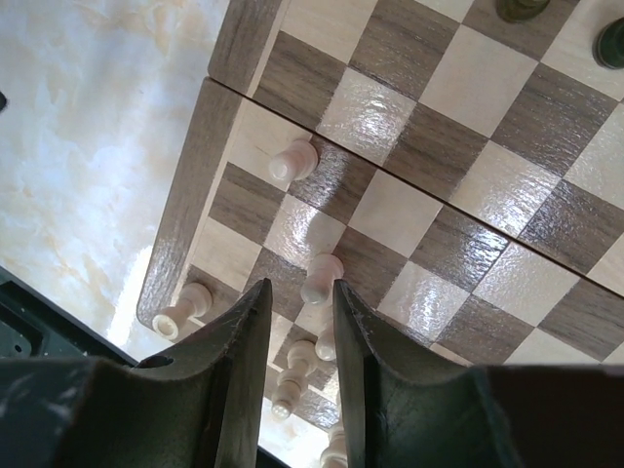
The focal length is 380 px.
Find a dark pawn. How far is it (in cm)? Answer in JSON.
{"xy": [609, 41], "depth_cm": 12.0}
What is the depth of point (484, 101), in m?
0.14
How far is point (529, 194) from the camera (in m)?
0.15
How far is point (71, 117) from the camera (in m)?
0.22
